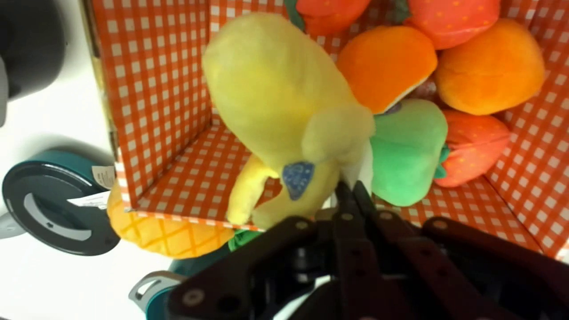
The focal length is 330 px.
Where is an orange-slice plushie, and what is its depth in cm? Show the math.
Location: (386, 63)
Edges: (364, 32), (410, 91)
Apparent span = √((410 - 364)² + (91 - 32)²) = 75 px
True span ≈ 4.4 cm
Depth = focal length · true span / apparent span = 330 · 4.4 / 75 = 19.4 cm
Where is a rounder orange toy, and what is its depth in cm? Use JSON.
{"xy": [490, 70], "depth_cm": 18.2}
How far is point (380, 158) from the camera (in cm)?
19.1
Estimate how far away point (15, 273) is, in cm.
41.0
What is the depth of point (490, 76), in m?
0.183
